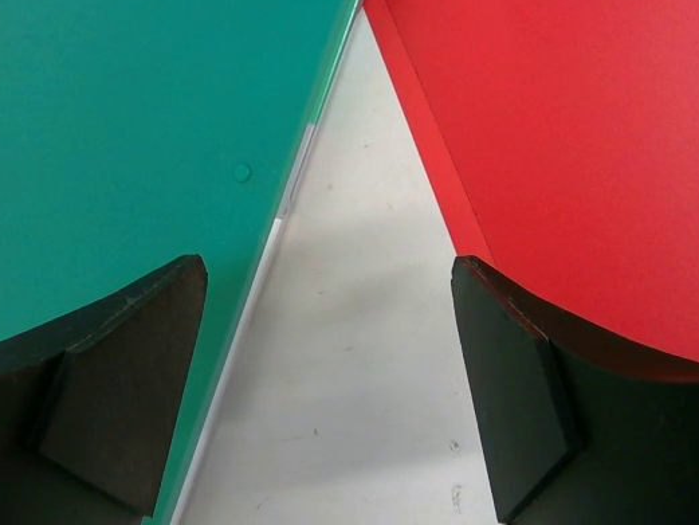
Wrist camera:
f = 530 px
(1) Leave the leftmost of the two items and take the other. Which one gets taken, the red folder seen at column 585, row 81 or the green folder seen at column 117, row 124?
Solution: the red folder
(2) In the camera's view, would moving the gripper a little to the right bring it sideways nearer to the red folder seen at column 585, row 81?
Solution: yes
